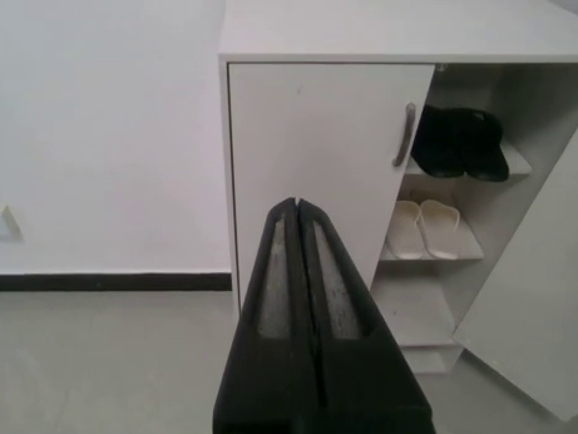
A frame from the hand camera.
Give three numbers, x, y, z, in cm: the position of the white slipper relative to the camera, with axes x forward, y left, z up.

(96.0, -41.2, 3.9)

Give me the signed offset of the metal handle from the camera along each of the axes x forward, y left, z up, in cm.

(56.3, -20.4, 17.3)

